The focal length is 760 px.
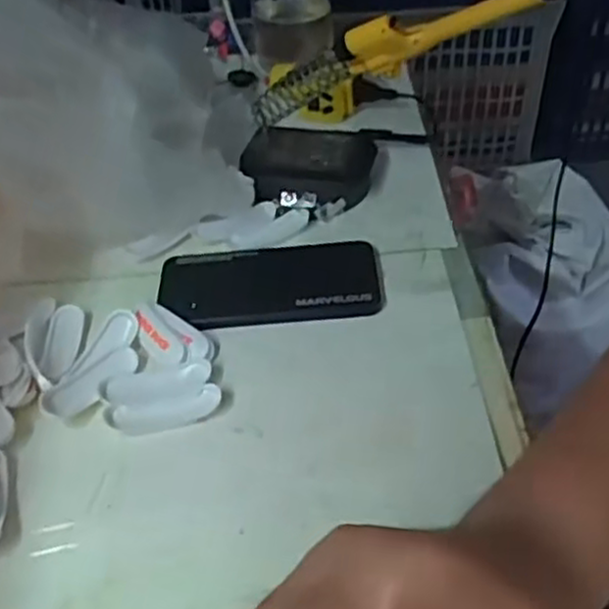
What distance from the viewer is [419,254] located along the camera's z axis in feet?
1.89

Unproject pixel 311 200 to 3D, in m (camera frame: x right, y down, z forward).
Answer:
(0.006, -0.083, 0.608)

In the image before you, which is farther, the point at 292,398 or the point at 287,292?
the point at 287,292

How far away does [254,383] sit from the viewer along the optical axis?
1.624ft

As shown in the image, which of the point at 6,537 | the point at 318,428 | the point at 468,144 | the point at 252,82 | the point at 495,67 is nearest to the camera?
the point at 6,537

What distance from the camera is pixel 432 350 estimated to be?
50.8 cm

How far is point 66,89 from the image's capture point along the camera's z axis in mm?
488

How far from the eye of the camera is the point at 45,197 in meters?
0.54

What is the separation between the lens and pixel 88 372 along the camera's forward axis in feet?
1.62

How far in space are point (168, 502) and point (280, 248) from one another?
0.709 feet

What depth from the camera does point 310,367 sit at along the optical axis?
1.657 ft

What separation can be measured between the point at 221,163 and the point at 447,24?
203mm

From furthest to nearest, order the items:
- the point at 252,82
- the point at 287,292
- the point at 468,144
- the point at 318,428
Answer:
1. the point at 468,144
2. the point at 252,82
3. the point at 287,292
4. the point at 318,428

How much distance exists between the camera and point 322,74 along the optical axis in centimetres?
58.1

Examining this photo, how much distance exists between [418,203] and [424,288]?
4.04 inches

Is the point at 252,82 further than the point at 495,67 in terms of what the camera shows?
No

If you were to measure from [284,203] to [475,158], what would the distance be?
46.01 inches

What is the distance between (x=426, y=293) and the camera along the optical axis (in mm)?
548

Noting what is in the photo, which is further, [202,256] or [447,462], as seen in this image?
[202,256]

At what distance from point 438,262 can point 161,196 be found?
213 mm

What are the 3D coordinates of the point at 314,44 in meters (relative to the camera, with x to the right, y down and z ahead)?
(0.011, -0.270, 0.784)

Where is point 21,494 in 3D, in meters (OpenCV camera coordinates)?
(-0.161, 0.109, 0.450)

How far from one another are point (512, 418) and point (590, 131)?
1.37m
